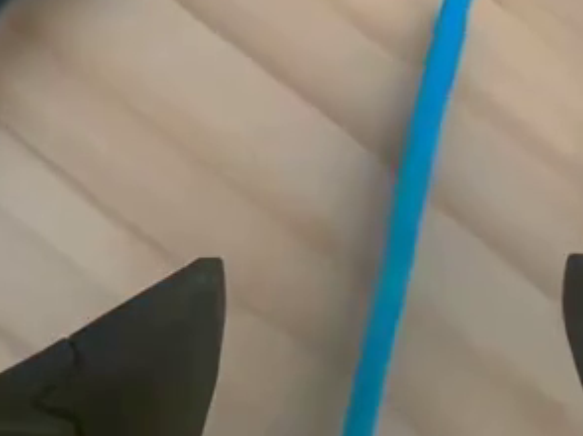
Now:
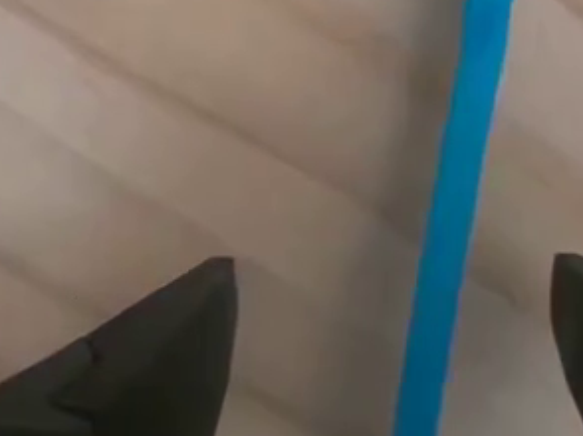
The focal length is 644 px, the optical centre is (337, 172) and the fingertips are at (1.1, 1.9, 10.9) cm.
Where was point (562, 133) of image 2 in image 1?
[457, 311]
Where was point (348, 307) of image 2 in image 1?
[294, 424]
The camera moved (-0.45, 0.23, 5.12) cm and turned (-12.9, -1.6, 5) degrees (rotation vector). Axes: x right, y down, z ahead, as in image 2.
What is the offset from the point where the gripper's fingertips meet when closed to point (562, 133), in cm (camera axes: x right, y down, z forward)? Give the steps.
Match in image 1: (457, 311)
Lens distortion: small
Without the rotation = (457, 311) rotated by (12.9, 1.6, -5) degrees = (478, 153)
Shift in x = 478 - 562 = -84 px
Pixels from centre = 478 - 337 = 141 px
Depth = (focal length * move right - pixels from centre * move ahead) / shift = (644 * (-0.45) - 141 * 5.12) / (-84) = (-289.8 - 721.92) / (-84) = -1011.72 / (-84) = 12.0 cm
Right of the camera = (x - centre x) * depth / focal length = (562 - 337) * 12.0 / 644 = 4.2 cm
Down from the camera = (y - centre y) * depth / focal length = (133 - 172) * 12.0 / 644 = -0.7 cm
From the fingertips = (right, down, depth) - fingertips = (4.2, -0.7, 12.0) - (1.1, 1.9, 10.9) = (3.1, -2.6, 1.1) cm
Would the fingertips close on that exact spot? no
